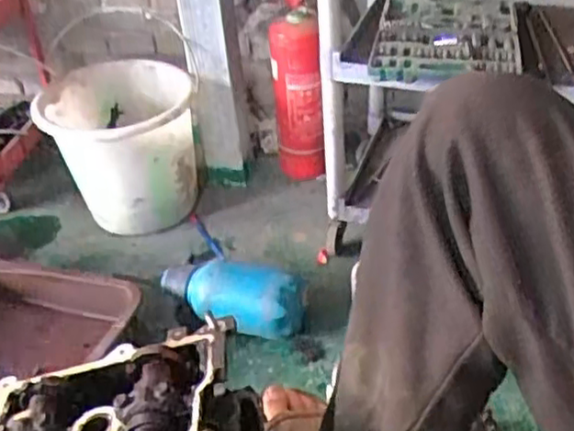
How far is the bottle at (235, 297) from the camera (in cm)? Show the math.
Edges: (160, 280), (305, 309)
Actual size ≈ 30.0 cm
Size in the image = √((305 - 160)² + (309 - 280)²) = 148 px
Focal length ≈ 670 px
Depth = focal length · actual size / size in the image = 670 · 30.0 / 148 = 135.8 cm
